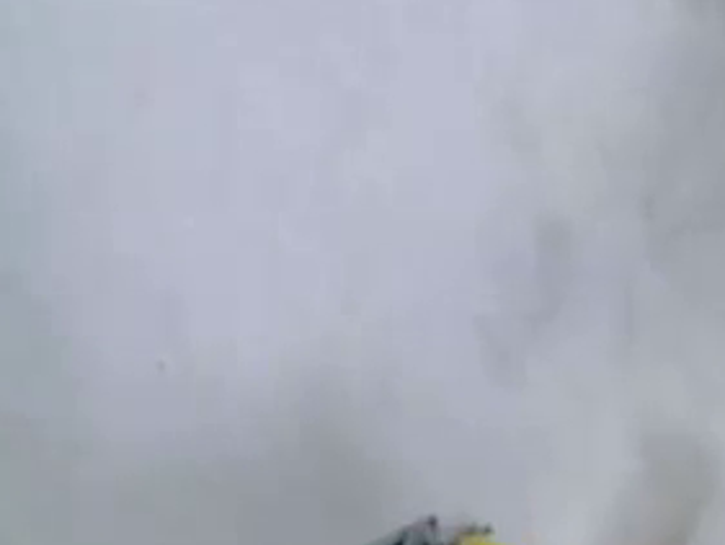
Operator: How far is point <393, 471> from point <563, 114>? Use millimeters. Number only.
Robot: 62
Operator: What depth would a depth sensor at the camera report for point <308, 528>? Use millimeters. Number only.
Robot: 178
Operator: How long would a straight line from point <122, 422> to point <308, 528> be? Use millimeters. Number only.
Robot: 38
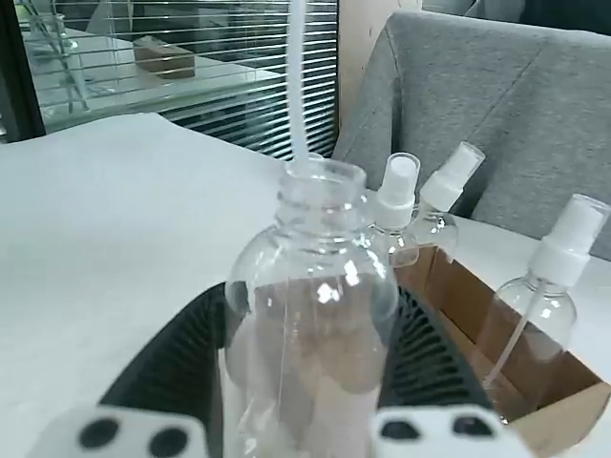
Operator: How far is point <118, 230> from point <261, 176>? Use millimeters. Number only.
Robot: 218
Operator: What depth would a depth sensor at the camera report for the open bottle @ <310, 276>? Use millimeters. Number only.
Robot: 102
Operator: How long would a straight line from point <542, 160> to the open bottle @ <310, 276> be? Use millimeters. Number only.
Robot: 403
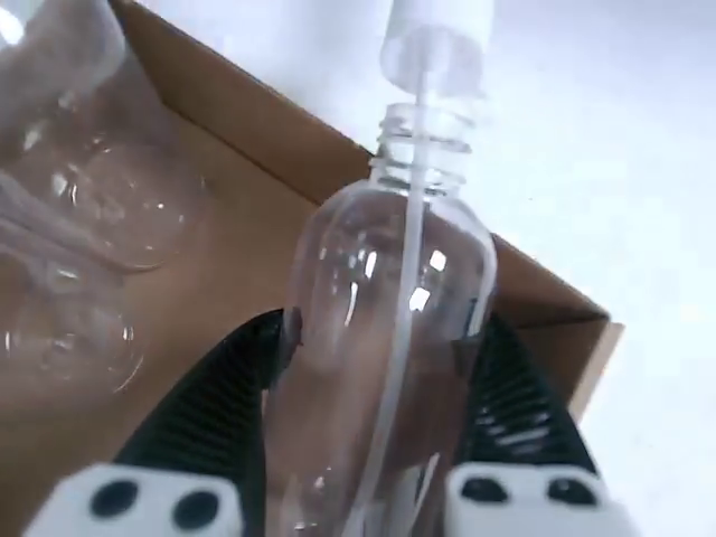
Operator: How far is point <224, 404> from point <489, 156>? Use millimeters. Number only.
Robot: 149
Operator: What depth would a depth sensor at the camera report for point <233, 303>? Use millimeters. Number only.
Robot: 185
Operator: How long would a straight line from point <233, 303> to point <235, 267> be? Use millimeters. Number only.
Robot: 14
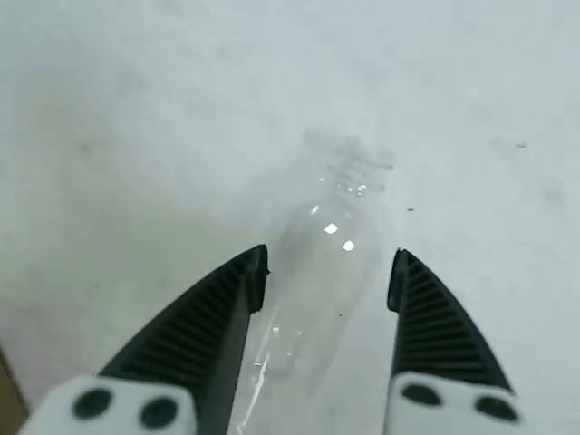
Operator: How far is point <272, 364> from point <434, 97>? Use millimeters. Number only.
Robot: 136
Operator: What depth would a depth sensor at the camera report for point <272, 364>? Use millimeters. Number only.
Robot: 191
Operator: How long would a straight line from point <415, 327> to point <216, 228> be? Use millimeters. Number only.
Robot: 103
